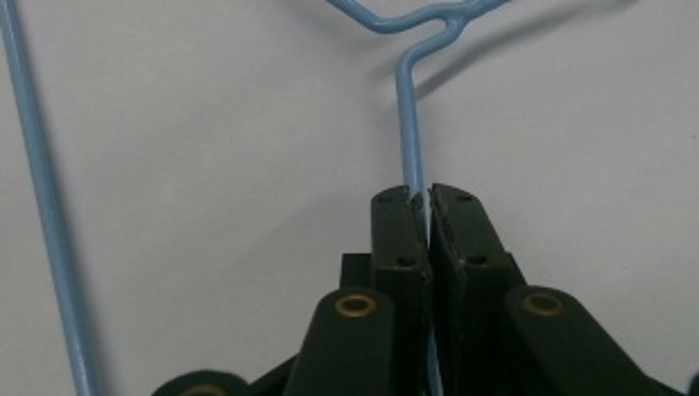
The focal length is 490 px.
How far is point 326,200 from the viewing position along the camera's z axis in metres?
0.127

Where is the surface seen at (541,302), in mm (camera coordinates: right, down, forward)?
(27, 15, 67)

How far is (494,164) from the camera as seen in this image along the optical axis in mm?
127

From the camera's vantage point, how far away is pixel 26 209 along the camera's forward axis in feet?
0.441

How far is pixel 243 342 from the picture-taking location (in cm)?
11.6

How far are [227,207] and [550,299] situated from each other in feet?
0.285

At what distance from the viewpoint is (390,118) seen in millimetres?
134

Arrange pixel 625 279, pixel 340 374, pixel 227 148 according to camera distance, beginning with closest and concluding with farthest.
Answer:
pixel 340 374, pixel 625 279, pixel 227 148

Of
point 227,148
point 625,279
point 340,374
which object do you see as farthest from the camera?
point 227,148

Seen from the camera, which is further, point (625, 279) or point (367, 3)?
point (367, 3)

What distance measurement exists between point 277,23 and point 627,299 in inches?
4.80

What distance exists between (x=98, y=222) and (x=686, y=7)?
0.176 metres

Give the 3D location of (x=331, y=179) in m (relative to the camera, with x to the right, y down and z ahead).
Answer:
(-0.005, -0.005, 0.129)

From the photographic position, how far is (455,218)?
0.084 m

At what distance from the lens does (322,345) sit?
0.060m

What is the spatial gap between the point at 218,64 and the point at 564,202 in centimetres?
10.4

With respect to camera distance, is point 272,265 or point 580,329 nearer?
point 580,329

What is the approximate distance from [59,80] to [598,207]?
0.156 metres

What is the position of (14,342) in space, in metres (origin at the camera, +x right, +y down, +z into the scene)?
(-0.081, 0.035, 0.121)

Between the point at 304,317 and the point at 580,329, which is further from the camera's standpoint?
the point at 304,317

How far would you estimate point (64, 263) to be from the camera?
127 millimetres

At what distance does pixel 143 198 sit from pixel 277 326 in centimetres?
5.1

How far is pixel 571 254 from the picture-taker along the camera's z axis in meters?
0.116
